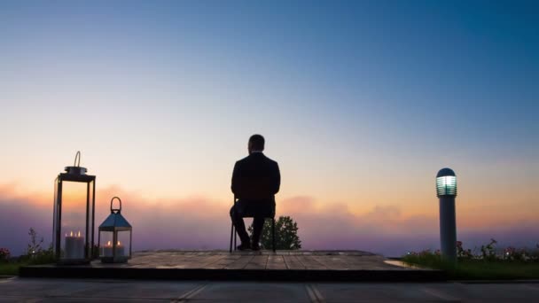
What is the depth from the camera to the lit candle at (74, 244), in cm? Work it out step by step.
Edges: (74, 232), (74, 258)
Physical span across the line of sight ≈ 27.7 cm
Apparent span = 258 − 232 = 26 px
Focal length ≈ 550 px
Distance from the camera = focal length × physical span / apparent span = 550 × 27.7 / 26 = 586.0 cm
